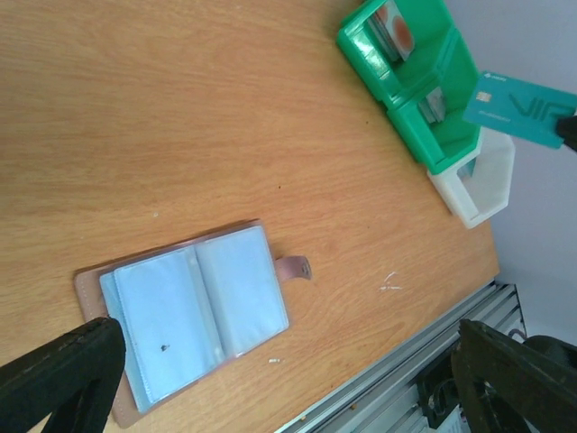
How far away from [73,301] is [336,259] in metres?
0.252

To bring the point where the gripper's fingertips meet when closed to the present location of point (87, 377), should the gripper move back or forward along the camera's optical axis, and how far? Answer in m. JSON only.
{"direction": "back", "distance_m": 0.017}

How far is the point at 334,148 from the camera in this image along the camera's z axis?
16.24 inches

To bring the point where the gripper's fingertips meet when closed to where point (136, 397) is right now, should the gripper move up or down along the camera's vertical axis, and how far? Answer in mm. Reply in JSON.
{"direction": "down", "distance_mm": 86}

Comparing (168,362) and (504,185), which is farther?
(504,185)

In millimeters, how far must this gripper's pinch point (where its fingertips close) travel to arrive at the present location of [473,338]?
46

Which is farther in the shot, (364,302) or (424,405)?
(424,405)

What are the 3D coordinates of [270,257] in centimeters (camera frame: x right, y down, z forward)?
(-1.3, 3.8, 30.9)

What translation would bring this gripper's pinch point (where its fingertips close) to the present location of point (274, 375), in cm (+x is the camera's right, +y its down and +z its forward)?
(-1.1, 11.0, 21.7)

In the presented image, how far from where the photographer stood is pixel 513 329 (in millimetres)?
673

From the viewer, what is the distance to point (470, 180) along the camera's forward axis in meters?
0.613

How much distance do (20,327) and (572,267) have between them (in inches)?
31.68

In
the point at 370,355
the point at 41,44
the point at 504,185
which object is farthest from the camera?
the point at 504,185

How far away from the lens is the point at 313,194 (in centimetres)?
37.8

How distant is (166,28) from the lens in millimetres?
295

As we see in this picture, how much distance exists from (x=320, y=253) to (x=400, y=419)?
0.747ft

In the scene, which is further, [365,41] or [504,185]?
[504,185]

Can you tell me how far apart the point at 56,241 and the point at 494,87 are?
38.7 cm

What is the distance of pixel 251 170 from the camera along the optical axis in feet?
1.082

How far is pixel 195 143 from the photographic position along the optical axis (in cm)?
29.6

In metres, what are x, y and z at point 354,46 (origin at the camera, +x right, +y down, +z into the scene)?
(0.082, -0.199, 0.418)

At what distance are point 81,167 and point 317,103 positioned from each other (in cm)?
26.1

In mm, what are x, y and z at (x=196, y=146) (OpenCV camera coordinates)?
(-75, -57, 297)

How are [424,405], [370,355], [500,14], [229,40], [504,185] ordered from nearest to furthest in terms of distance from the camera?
[229,40] → [370,355] → [424,405] → [504,185] → [500,14]

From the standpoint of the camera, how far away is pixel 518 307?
712mm

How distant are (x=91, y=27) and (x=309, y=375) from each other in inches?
13.57

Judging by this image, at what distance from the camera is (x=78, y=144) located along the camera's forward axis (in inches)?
9.39
